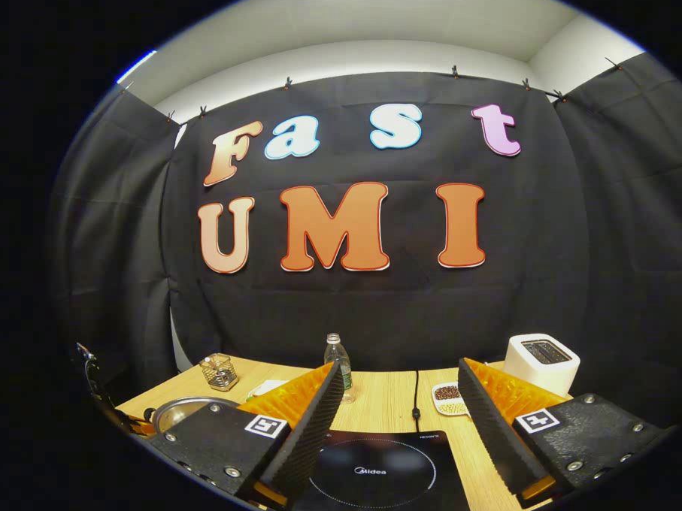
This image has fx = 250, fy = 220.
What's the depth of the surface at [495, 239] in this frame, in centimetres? Approximately 65.7cm
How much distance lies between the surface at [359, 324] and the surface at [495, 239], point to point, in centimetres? Approximately 55.2cm
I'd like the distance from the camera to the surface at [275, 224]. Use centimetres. Approximately 81.8cm
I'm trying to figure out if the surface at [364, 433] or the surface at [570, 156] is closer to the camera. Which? The surface at [364, 433]
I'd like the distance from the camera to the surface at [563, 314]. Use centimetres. Approximately 56.8cm
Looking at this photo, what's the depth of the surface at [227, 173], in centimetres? Approximately 87.1cm
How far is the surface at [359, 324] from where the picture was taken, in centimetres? Approximately 76.7cm
